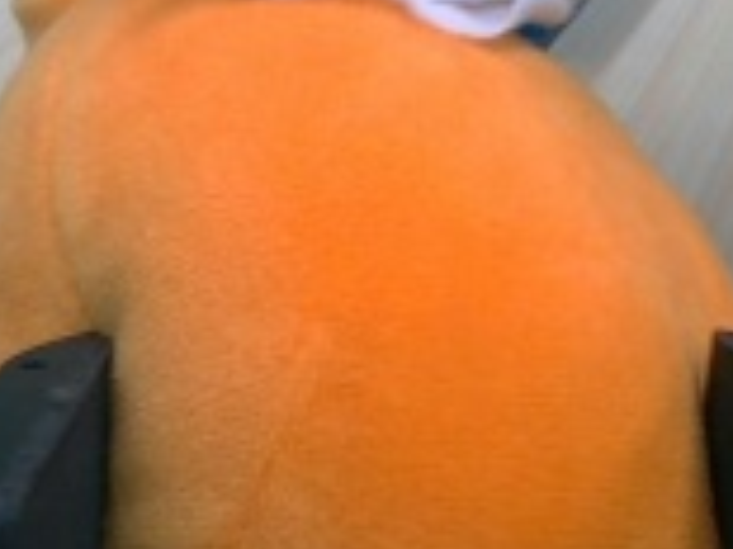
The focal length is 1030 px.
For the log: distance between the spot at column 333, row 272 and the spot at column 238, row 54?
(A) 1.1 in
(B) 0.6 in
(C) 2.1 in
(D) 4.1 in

A

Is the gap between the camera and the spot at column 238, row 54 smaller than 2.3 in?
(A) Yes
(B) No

B

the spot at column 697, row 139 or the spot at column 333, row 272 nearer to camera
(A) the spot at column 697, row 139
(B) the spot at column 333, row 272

B

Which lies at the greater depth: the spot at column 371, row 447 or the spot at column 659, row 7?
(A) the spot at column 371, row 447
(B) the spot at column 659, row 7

B

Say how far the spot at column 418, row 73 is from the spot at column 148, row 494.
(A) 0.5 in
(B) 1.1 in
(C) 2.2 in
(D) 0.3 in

C

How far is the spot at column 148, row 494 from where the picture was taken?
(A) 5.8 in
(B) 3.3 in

B

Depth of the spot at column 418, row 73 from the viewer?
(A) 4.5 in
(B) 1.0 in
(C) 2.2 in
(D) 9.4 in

A

